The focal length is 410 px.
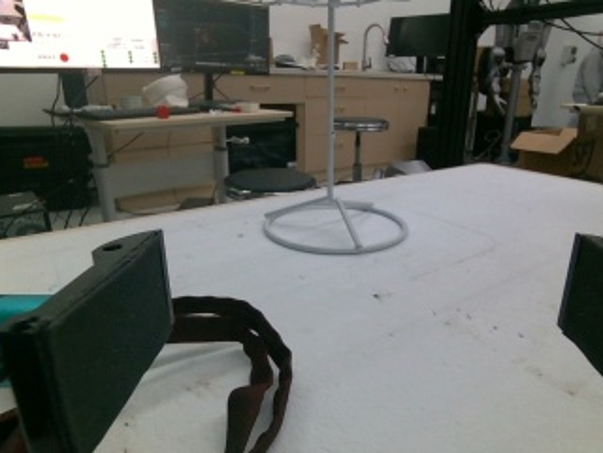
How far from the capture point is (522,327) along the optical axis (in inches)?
9.26

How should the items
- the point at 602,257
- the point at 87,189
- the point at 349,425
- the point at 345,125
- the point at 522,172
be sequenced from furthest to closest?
the point at 87,189 > the point at 345,125 > the point at 522,172 > the point at 349,425 > the point at 602,257

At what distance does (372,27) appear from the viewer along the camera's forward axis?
3.641 metres

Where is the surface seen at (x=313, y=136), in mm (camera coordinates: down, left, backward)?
(-696, -100, -3185)

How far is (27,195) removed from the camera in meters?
1.654

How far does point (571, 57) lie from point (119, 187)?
4.572 m

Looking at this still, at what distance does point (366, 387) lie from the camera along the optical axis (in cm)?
19.0

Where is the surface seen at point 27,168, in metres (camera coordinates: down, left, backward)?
(-0.342, 1.624, -2.509)

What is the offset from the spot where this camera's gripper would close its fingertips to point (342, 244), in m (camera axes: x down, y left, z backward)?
(0.008, -0.020, -0.247)

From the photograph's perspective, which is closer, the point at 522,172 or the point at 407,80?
the point at 522,172

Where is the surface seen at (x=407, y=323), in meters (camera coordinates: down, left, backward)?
(0.058, -0.064, -0.240)

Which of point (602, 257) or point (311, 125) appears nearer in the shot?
point (602, 257)

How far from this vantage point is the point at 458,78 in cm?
152.9

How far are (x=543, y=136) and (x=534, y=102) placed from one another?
201.4 cm

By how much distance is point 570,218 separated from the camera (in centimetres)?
43.7

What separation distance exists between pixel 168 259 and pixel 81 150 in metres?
2.665

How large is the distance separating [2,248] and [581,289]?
40.2 centimetres

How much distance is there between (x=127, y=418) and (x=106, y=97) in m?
2.588

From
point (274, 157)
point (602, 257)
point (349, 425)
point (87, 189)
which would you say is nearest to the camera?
point (602, 257)

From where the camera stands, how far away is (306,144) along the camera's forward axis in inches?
124.78

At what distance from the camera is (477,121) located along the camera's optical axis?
4008mm

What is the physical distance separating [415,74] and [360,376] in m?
3.809

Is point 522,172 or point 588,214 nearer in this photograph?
point 588,214

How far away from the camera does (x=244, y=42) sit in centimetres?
199.3

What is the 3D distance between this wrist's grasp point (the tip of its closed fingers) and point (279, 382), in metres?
0.099

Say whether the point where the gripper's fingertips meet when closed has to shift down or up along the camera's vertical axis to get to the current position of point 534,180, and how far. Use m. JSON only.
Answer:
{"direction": "up", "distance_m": 0.079}

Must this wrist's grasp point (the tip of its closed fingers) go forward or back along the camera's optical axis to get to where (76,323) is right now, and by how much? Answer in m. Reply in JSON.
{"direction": "back", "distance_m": 0.051}
